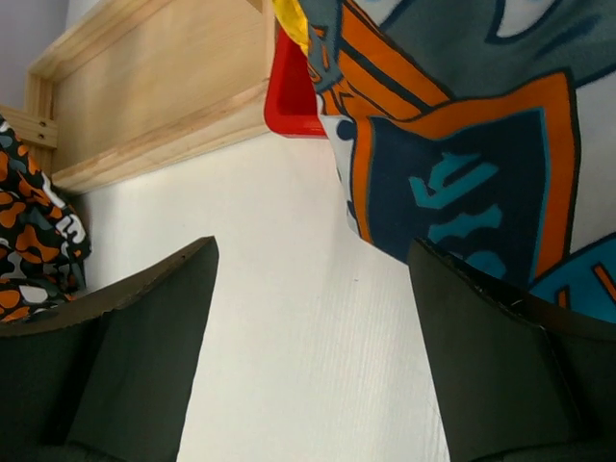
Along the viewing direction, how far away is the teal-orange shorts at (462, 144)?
about 15 cm
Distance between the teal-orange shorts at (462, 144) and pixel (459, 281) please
about 6 cm
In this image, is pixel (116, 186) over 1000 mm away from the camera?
no
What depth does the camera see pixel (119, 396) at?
about 8 cm
